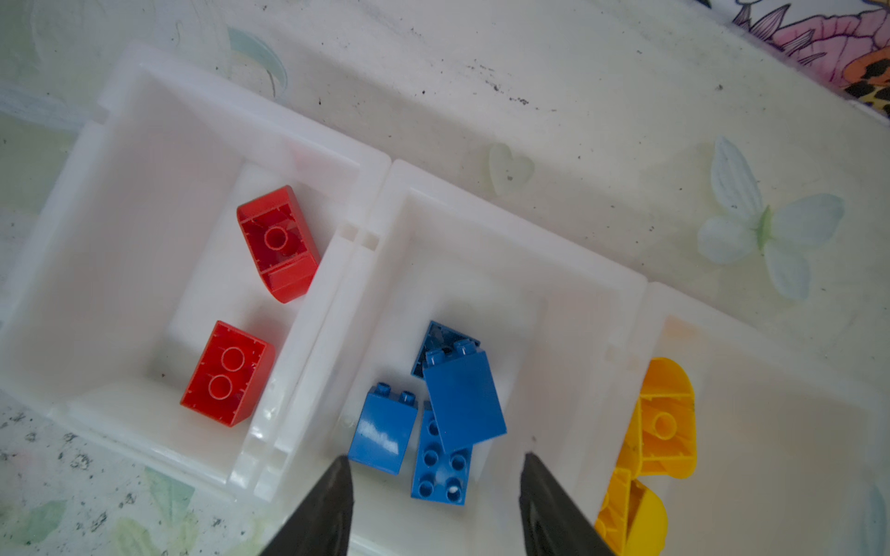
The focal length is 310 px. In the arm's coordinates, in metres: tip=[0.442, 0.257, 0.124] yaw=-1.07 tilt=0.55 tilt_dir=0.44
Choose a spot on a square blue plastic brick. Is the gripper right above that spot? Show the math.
Square blue plastic brick: pixel (461, 390)
Where the gripper would land: (435, 414)
Offset right in the image ~ 0.013 m
Offset up in the image ~ 0.010 m
Image right, in the arm's axes = (cos(yaw), sin(yaw)) = (cos(-1.07), sin(-1.07)) = (0.480, -0.877)
Image up, in the arm's axes = (-sin(yaw), cos(yaw)) = (0.877, 0.480)
Move = offset right * image right + offset up * image up = 0.013 * (0.480, -0.877) + 0.010 * (0.877, 0.480) = (0.015, -0.007) m
Target = tip + move = (0.442, 0.257) + (0.015, -0.007) = (0.457, 0.250) m
Length of the move = sqrt(0.015**2 + (-0.007)**2) = 0.017 m
Lined up (within 0.02 m)? 0.017 < 0.02, so yes
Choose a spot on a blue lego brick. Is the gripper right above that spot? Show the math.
Blue lego brick: pixel (387, 418)
Where the gripper would land: (435, 414)
Offset right in the image ~ -0.026 m
Offset up in the image ~ -0.013 m
Image right, in the arm's axes = (cos(yaw), sin(yaw)) = (cos(-1.07), sin(-1.07)) = (0.480, -0.877)
Image up, in the arm's axes = (-sin(yaw), cos(yaw)) = (0.877, 0.480)
Move = offset right * image right + offset up * image up = -0.026 * (0.480, -0.877) + (-0.013) * (0.877, 0.480) = (-0.024, 0.017) m
Target = tip + move = (0.442, 0.257) + (-0.024, 0.017) = (0.418, 0.274) m
Length of the move = sqrt((-0.024)**2 + 0.017**2) = 0.029 m
Lined up (within 0.02 m)? 0.029 >= 0.02, so no
